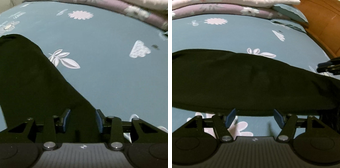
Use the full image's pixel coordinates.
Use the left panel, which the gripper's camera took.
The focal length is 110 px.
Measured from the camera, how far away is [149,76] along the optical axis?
312mm

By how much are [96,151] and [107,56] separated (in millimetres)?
338

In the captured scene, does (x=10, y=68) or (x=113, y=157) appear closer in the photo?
(x=113, y=157)

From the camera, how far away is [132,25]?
0.53m

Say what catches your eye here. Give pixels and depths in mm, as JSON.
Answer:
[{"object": "trouser leg", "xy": [26, 75], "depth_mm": 294}]

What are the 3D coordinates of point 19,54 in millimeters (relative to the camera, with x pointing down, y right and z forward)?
(-104, -227, 347)

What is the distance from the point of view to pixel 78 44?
395mm

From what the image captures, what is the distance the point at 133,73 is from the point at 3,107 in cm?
38.1

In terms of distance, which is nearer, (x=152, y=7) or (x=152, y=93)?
(x=152, y=93)

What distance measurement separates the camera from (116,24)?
513 mm

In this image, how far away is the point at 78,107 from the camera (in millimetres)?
234

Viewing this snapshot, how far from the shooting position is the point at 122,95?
0.27 metres

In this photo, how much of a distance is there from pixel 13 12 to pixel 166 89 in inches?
49.60

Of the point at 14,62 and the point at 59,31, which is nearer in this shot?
the point at 14,62

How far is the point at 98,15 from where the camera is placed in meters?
0.59

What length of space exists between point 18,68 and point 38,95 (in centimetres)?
13.1

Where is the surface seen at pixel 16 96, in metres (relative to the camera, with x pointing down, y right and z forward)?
(0.032, -0.176, 0.256)

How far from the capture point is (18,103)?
246 millimetres
